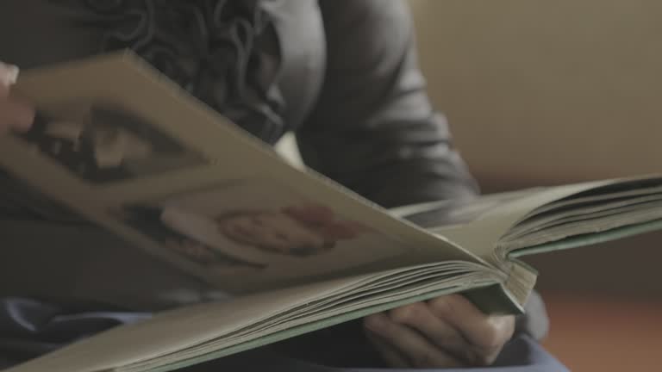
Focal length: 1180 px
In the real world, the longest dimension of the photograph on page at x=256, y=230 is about 13.5 cm.
